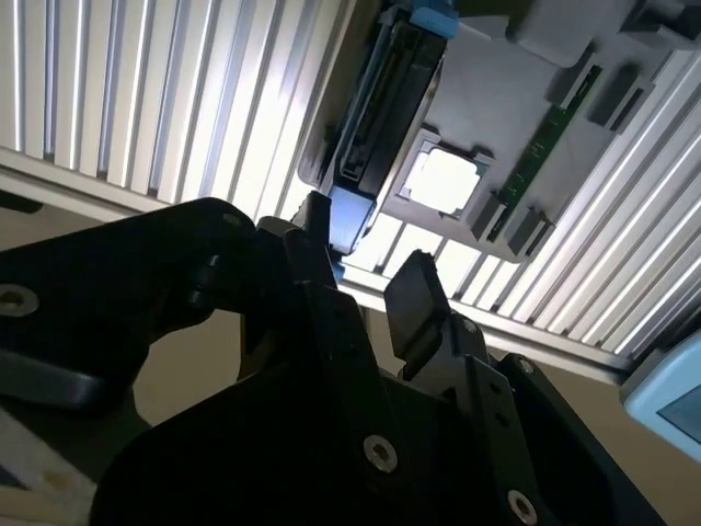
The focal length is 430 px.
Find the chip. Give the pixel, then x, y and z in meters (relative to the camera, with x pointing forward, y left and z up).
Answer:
(444,181), at (0.322, -0.069, 0.064)

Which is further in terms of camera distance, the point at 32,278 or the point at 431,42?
the point at 431,42

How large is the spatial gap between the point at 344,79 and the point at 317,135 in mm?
44

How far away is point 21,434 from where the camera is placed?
5.6 centimetres

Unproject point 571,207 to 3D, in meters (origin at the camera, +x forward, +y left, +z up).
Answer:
(0.354, -0.181, 0.049)

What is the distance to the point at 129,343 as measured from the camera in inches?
2.59

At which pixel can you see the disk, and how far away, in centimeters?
(372, 110), 17.1 centimeters

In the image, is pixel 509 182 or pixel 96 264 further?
pixel 509 182

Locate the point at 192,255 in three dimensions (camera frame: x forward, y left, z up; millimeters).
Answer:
(89, 33, 2)

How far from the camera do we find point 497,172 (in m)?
0.332

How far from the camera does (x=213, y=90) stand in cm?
31.0

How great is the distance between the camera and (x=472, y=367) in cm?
9.3

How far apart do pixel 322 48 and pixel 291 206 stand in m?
0.121

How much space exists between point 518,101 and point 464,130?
0.136ft

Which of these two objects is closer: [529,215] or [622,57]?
[622,57]

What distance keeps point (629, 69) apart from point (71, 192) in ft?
1.423

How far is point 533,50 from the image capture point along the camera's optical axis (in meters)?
0.170

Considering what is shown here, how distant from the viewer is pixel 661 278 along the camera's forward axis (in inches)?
15.31

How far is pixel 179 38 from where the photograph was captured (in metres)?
0.293

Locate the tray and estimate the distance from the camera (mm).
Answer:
[504, 89], 302 mm
